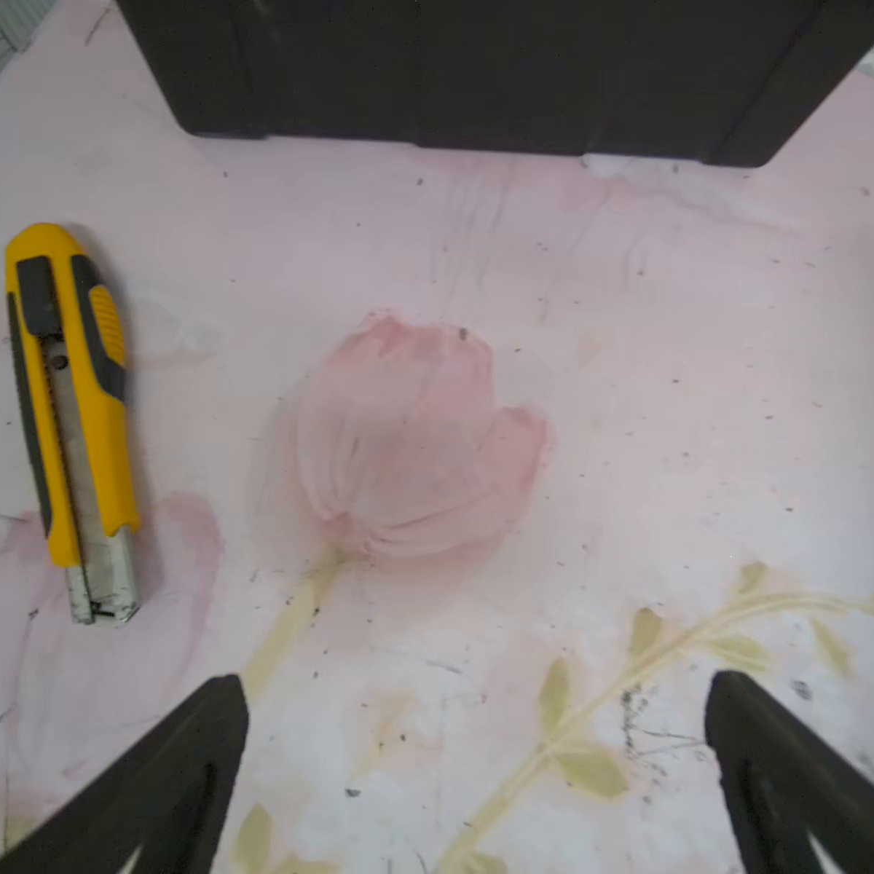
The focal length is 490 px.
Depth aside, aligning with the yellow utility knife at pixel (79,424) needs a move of 15.1 cm left and 0.4 cm up.
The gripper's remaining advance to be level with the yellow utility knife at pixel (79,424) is 10.5 cm.
